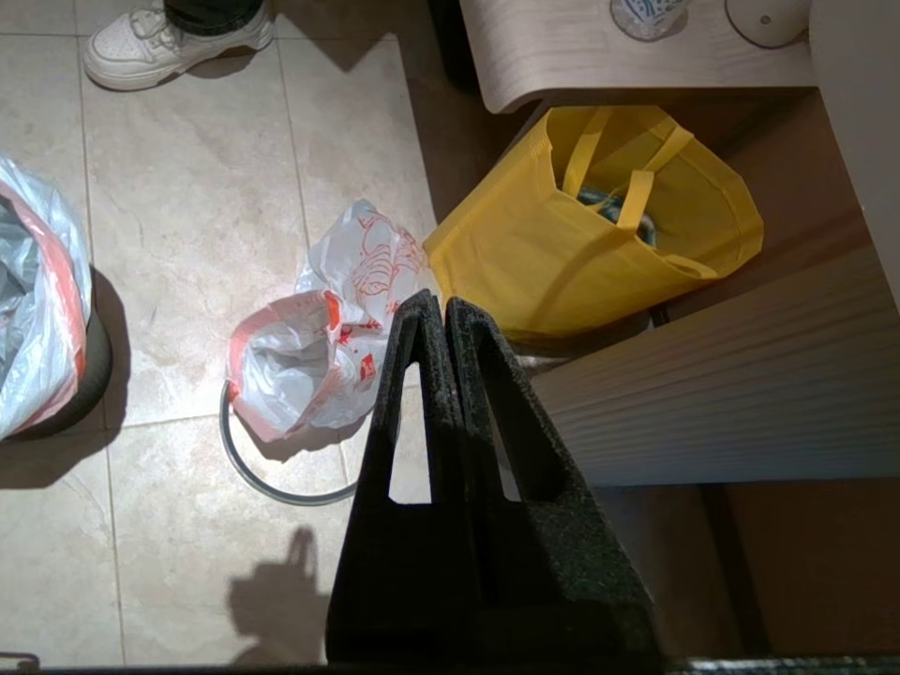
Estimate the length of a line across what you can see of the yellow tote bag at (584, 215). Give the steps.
Real size ≈ 25.5 cm
Edge pixels: (544, 116), (626, 315)
Size in pixels = sqrt((626 - 544)^2 + (315 - 116)^2) = 215 px
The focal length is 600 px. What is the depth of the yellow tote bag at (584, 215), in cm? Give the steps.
Distance = focal length * real size / size in pixels = 600 * 25.5 / 215 = 71.2 cm
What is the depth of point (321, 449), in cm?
85.9
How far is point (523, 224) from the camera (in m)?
0.684
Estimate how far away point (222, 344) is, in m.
0.860
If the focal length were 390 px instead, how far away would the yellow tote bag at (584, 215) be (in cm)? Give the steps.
Distance = focal length * real size / size in pixels = 390 * 25.5 / 215 = 46.3 cm
